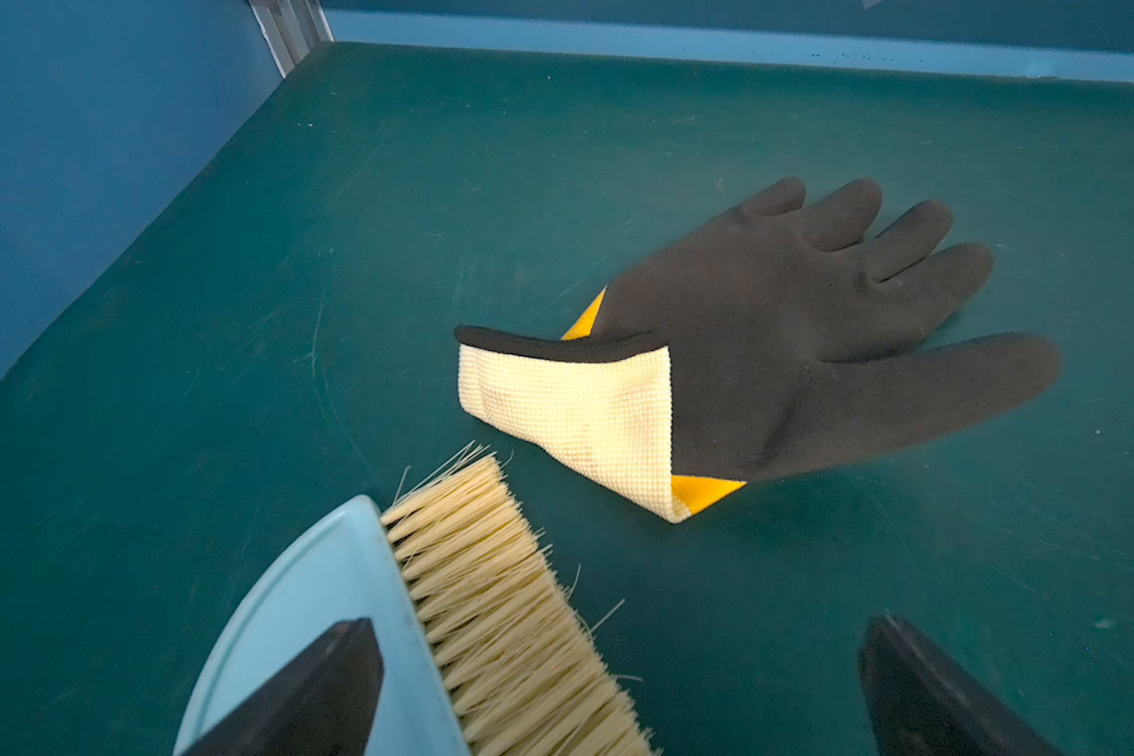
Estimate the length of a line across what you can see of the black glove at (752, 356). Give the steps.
Actual span ≈ 10.0 cm
Edges: (708, 223), (791, 474)
Span in the image = √((791 - 708)² + (474 - 223)²) = 264 px
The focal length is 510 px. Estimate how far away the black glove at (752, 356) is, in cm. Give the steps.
Distance = focal length × actual span / span in the image = 510 × 10.0 / 264 = 19.3 cm
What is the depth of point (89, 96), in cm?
26.1
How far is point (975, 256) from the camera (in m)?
0.21
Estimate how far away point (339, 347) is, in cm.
20.3
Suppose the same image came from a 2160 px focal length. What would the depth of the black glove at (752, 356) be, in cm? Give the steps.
Distance = focal length × actual span / span in the image = 2160 × 10.0 / 264 = 81.8 cm
